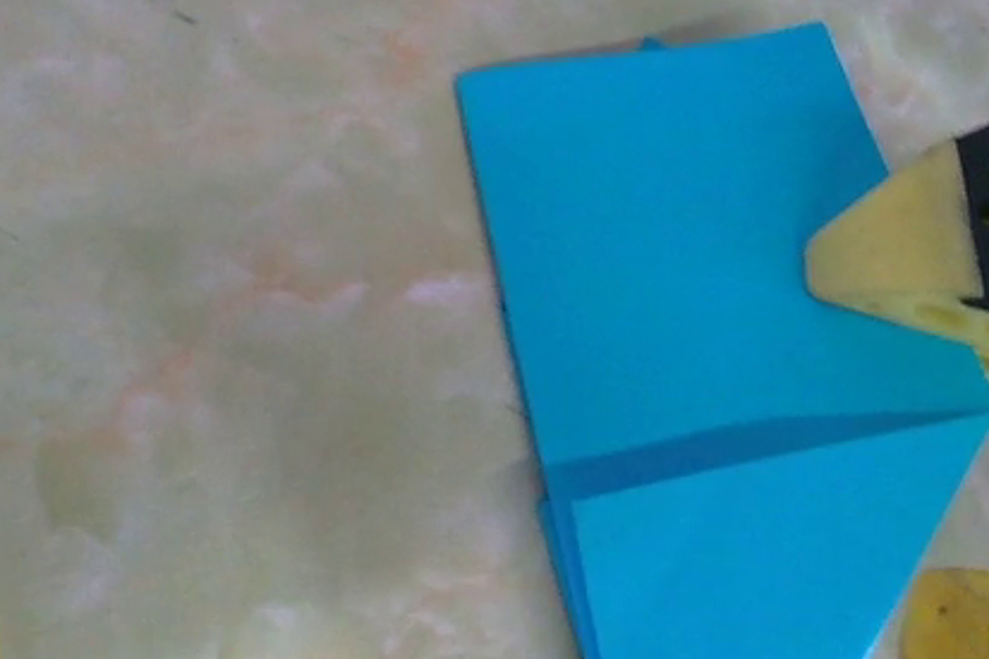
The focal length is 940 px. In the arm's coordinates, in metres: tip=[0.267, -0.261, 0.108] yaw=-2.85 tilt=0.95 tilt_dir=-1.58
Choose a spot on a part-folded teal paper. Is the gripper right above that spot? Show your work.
Part-folded teal paper: pixel (755, 449)
Where the gripper would land: (251, 592)
Gap right in the image ≈ 0.100 m
Gap up in the image ≈ 0.031 m
Image right, in the arm's axes = (cos(yaw), sin(yaw)) = (cos(-2.85), sin(-2.85)) = (-0.958, -0.287)
Image up, in the arm's axes = (-sin(yaw), cos(yaw)) = (0.287, -0.958)
Move = gap right · image right + gap up · image up = 0.100 · (-0.958, -0.287) + 0.031 · (0.287, -0.958) = (-0.087, -0.058) m
New position = tip + move = (0.267, -0.261) + (-0.087, -0.058) = (0.180, -0.319) m
Distance to move = √((-0.087)² + (-0.058)²) = 0.105 m
Lined up (within 0.02 m)? 0.105 ≥ 0.02, so no
